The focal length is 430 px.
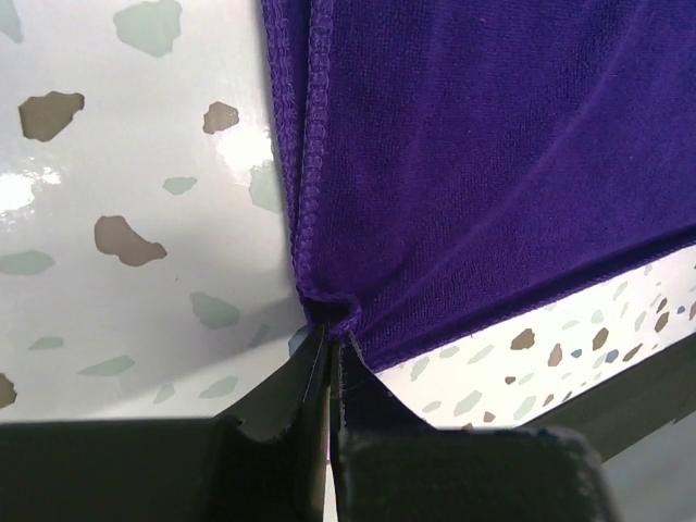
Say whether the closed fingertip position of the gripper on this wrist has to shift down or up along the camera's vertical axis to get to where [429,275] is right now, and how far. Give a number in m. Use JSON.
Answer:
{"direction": "up", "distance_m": 0.020}

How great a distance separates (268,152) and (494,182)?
0.091 meters

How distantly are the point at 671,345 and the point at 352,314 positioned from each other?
12.16 inches

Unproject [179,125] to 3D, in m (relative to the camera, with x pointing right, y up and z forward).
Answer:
(-0.046, 0.036, 0.110)

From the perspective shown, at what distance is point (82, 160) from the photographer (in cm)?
10.4

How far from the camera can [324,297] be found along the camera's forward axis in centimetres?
15.2

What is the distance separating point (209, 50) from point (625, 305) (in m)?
0.275

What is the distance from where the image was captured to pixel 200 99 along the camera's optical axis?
0.109m

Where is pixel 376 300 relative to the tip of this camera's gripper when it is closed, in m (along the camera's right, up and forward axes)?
(0.017, 0.010, 0.018)

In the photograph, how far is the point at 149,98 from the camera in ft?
0.342

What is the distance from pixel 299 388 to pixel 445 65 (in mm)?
107

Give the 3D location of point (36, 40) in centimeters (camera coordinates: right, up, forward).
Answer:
(-6.9, 4.8, 9.0)

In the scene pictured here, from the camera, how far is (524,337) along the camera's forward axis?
23.1 centimetres

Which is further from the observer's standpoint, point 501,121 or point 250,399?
point 501,121

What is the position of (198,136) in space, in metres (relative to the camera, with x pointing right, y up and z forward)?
(-0.042, 0.034, 0.113)

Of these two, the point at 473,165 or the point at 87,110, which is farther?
the point at 473,165

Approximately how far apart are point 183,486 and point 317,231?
11.2cm

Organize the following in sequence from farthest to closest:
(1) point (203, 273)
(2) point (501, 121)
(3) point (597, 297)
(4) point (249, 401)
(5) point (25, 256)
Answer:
(3) point (597, 297)
(2) point (501, 121)
(1) point (203, 273)
(5) point (25, 256)
(4) point (249, 401)

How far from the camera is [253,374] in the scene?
16.0 centimetres

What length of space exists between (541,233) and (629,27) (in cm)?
8.6

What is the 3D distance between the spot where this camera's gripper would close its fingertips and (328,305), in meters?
0.011

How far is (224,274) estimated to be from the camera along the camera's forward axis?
0.135m

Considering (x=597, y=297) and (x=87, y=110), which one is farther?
(x=597, y=297)

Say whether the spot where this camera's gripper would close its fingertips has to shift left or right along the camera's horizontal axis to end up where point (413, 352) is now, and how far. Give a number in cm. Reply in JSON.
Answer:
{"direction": "right", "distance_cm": 3.4}

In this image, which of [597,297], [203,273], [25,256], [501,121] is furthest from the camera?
[597,297]

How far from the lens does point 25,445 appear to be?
0.032 meters

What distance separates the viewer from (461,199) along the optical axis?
6.44 inches
